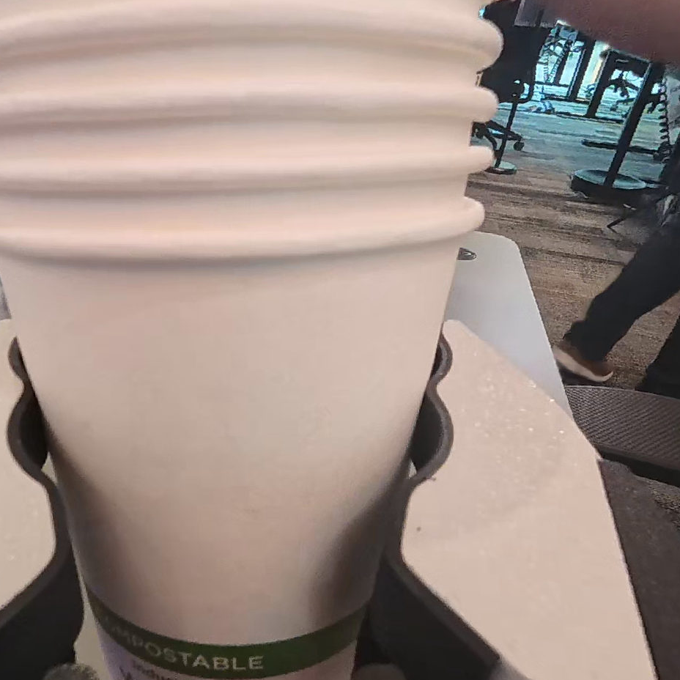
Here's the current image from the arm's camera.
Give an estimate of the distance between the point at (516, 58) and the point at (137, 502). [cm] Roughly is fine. 452 centimeters
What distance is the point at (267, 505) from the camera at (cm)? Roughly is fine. 9 centimeters
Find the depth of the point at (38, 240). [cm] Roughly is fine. 7 centimeters
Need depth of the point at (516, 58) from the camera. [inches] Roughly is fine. 161 inches
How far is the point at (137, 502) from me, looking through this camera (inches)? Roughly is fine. 3 inches
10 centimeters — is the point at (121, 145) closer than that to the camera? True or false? true
